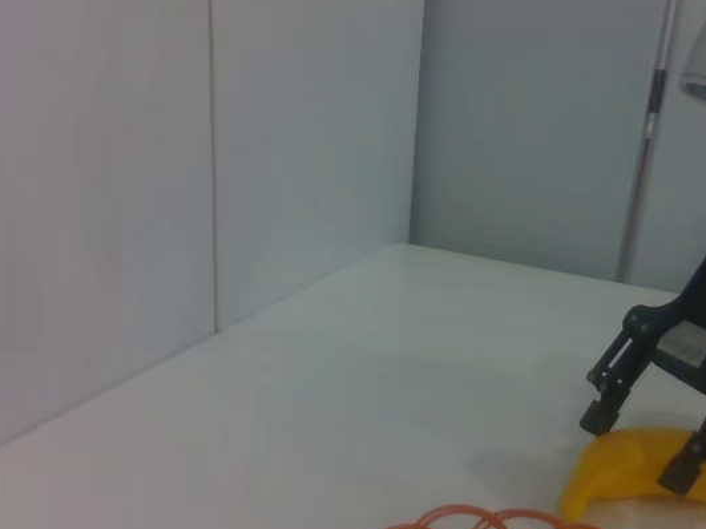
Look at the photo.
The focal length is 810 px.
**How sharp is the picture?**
Slightly soft and hazy

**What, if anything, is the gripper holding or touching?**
Its fingers are at a smooth yellow object, but it isn't clear whether they are gripping it.

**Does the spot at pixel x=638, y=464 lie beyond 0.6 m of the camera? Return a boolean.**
false

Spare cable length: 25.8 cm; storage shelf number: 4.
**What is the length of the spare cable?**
25.8 cm

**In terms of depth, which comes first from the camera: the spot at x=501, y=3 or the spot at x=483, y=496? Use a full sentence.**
Looking at the spot at x=501, y=3 and the spot at x=483, y=496, what sits nearer the lens is the spot at x=483, y=496.

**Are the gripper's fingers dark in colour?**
Yes, they are black.

